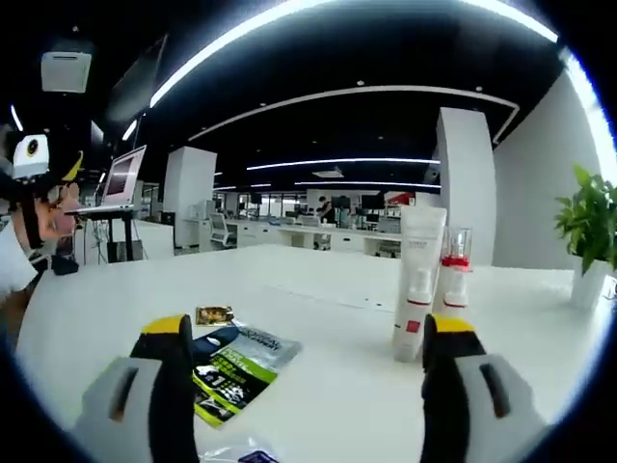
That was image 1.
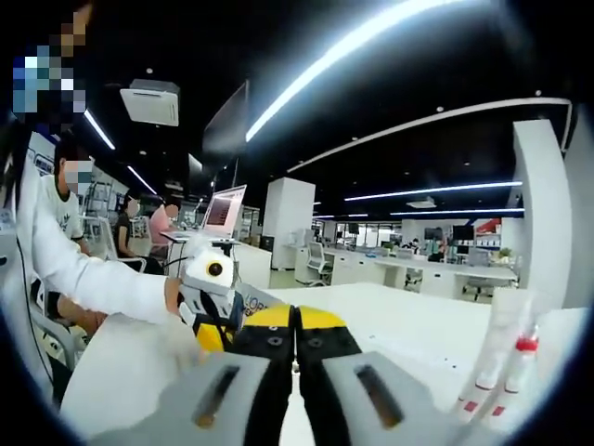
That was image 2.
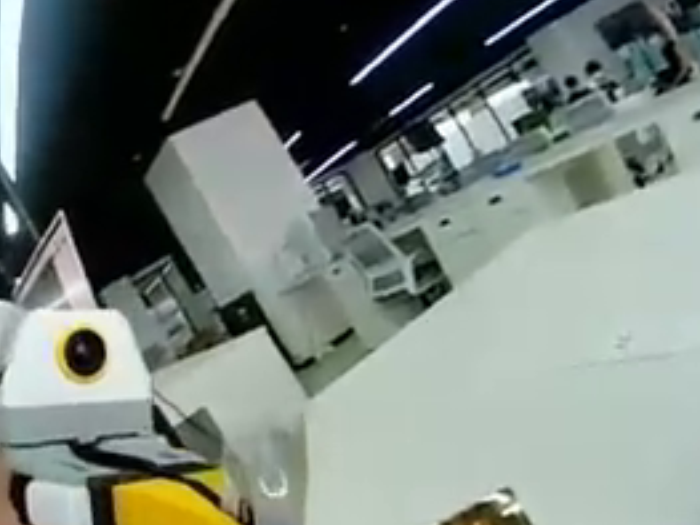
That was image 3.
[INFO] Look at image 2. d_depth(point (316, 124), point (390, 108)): 75.8 cm
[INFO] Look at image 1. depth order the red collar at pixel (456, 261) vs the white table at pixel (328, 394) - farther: the red collar
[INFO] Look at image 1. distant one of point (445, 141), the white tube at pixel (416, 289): point (445, 141)
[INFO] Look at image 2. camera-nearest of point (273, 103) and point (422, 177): point (273, 103)
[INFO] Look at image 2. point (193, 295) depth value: 23.8 cm
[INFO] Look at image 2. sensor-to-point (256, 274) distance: 212.4 cm
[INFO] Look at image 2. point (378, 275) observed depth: 254.5 cm
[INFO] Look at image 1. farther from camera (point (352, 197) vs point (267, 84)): point (352, 197)
